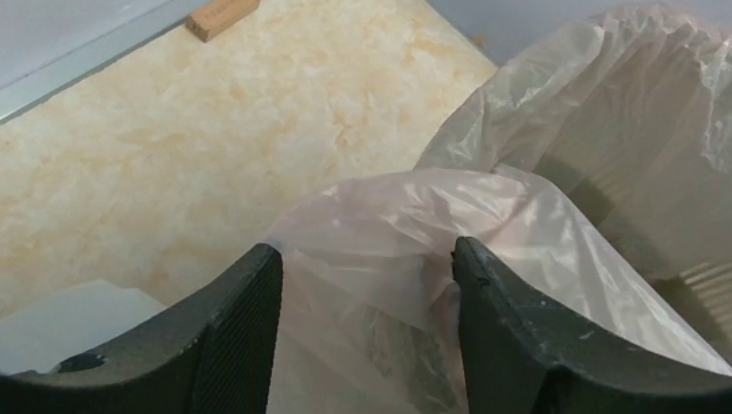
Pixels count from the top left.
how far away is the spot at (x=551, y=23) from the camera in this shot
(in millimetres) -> 679
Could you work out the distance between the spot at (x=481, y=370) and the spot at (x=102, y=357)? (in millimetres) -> 68
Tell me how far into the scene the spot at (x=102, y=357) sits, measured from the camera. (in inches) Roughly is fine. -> 3
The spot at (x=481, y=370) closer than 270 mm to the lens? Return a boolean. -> true
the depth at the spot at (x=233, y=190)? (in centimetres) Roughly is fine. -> 47
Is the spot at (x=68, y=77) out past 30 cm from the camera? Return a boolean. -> true
